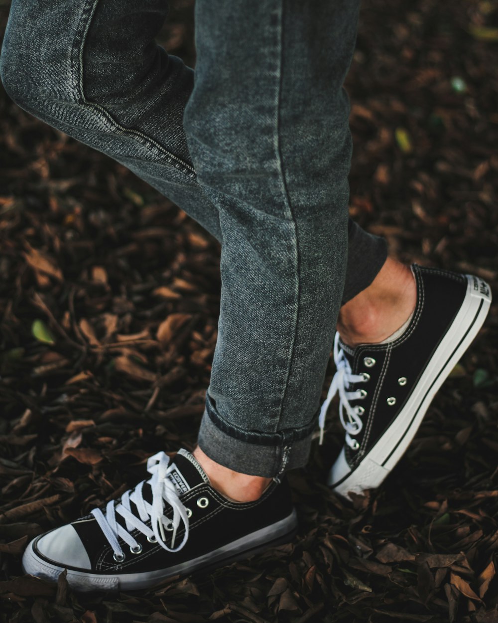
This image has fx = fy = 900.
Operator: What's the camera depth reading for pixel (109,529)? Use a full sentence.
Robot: The z-distance from the camera to pixel (109,529) is 894 millimeters.
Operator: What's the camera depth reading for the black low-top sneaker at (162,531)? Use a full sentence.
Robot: The z-distance from the camera to the black low-top sneaker at (162,531) is 883 millimeters.
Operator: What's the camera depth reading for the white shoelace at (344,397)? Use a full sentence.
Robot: The z-distance from the camera to the white shoelace at (344,397) is 978 millimeters.
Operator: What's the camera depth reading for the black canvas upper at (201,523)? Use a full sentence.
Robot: The z-distance from the camera to the black canvas upper at (201,523) is 898 millimeters.
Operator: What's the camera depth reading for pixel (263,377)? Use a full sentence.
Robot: The z-distance from the camera to pixel (263,377) is 796 millimeters.
